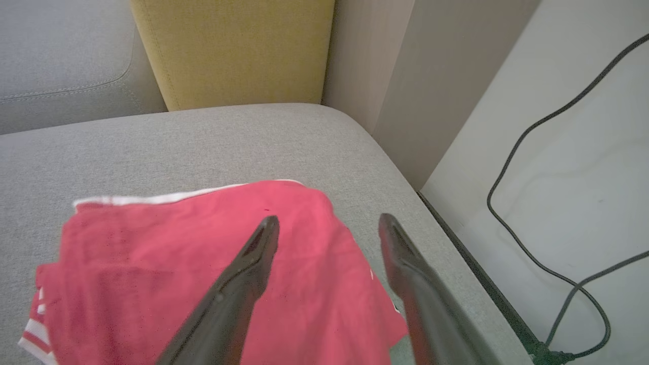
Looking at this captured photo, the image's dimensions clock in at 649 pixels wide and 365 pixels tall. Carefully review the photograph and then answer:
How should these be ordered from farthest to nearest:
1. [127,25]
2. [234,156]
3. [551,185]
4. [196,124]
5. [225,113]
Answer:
1. [127,25]
2. [551,185]
3. [225,113]
4. [196,124]
5. [234,156]

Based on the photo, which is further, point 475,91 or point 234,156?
point 475,91

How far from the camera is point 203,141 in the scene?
0.946 feet

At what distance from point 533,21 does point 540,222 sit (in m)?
0.324

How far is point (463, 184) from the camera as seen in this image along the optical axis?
1.839ft

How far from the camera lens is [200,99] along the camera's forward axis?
427 mm

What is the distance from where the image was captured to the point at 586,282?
373 mm

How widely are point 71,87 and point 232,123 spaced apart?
0.315 metres

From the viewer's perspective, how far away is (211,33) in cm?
35.7

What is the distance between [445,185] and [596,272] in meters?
0.314

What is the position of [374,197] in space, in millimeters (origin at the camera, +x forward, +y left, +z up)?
(272, -54, 6)

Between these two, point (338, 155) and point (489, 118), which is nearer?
point (338, 155)

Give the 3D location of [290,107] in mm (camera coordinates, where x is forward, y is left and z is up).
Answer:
(393, 55, 151)

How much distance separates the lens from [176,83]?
1.330ft

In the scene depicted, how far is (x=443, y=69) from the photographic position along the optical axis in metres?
0.381

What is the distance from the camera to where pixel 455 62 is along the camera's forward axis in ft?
1.235

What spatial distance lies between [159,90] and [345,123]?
15.24 inches
